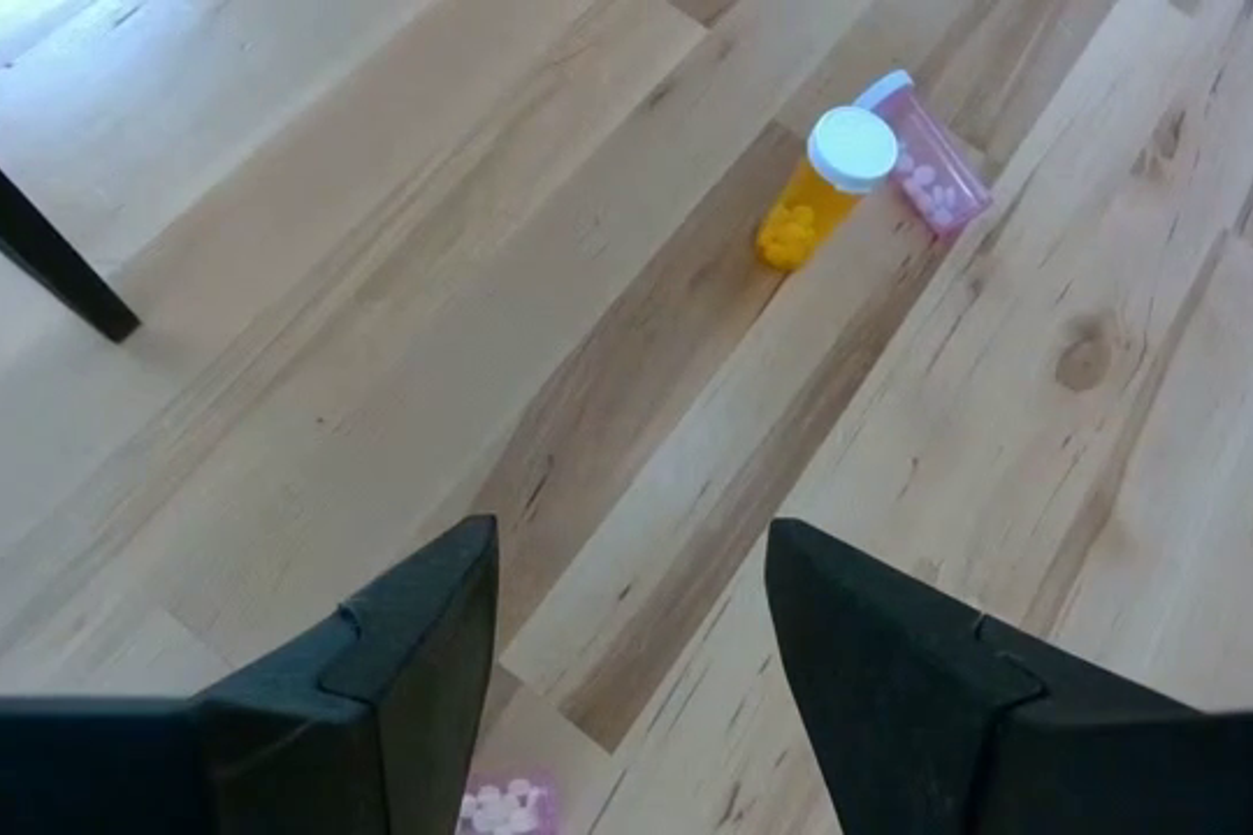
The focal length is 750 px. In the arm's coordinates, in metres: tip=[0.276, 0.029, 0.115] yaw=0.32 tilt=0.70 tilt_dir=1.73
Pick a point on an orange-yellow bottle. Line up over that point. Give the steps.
Orange-yellow bottle: at (848, 161)
Spot straight below the gripper: (556, 627)
Gap right in the image ≈ 0.081 m
Gap up in the image ≈ 0.133 m
Image right, in the arm's axes = (cos(yaw), sin(yaw)) = (cos(0.32), sin(0.32)) = (0.949, 0.315)
Image up, in the arm's axes = (-sin(yaw), cos(yaw)) = (-0.315, 0.949)
Move = gap right × image right + gap up × image up = 0.081 × (0.949, 0.315) + 0.133 × (-0.315, 0.949) = (0.035, 0.152) m
Goal = tip + move = (0.276, 0.029) + (0.035, 0.152) = (0.311, 0.181) m
Distance to move = √(0.035² + 0.152²) = 0.156 m
Lined up before the move (within 0.02 m)? 0.156 ≥ 0.02, so no
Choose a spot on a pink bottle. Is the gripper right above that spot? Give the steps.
Pink bottle: at (947, 193)
Spot straight below the gripper: (556, 627)
Gap right in the image ≈ 0.152 m
Gap up in the image ≈ 0.165 m
Image right, in the arm's axes = (cos(yaw), sin(yaw)) = (cos(0.32), sin(0.32)) = (0.949, 0.315)
Image up, in the arm's axes = (-sin(yaw), cos(yaw)) = (-0.315, 0.949)
Move = gap right × image right + gap up × image up = 0.152 × (0.949, 0.315) + 0.165 × (-0.315, 0.949) = (0.092, 0.204) m
Goal = tip + move = (0.276, 0.029) + (0.092, 0.204) = (0.368, 0.233) m
Distance to move = √(0.092² + 0.204²) = 0.224 m
Lined up (within 0.02 m)? 0.224 ≥ 0.02, so no
